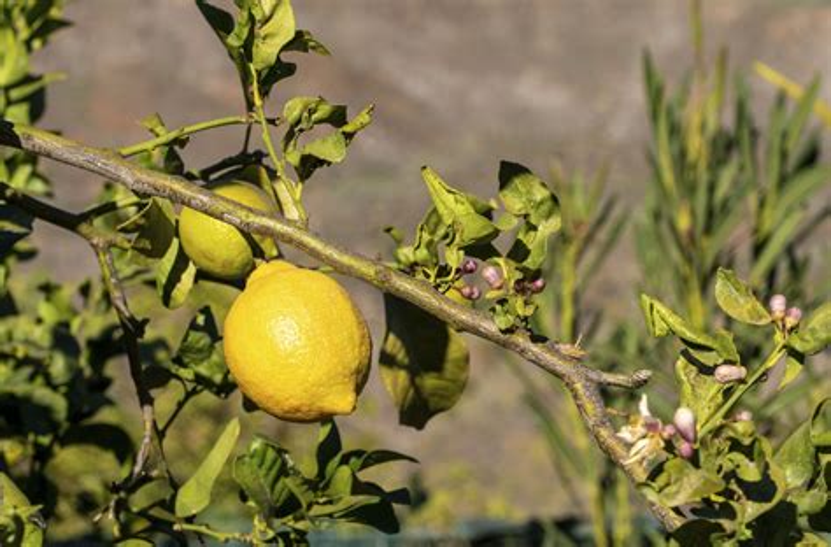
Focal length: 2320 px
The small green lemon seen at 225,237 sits 121.4 centimetres from the camera.
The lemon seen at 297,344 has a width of 7.2 centimetres.
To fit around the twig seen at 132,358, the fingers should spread 0.6 centimetres.
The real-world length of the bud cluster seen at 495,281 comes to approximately 4.1 centimetres.
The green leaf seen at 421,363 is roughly 4.9 centimetres across.
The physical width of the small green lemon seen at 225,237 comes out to 5.1 centimetres.
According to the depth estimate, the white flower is 103.6 centimetres from the camera.
